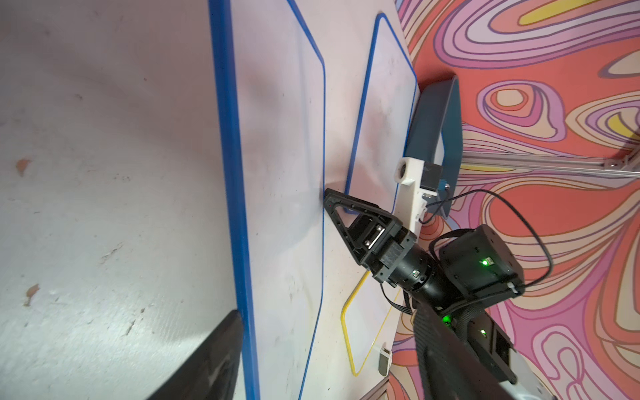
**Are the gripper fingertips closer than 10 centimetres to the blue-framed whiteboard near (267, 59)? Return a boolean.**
False

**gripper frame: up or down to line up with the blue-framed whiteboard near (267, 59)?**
Up

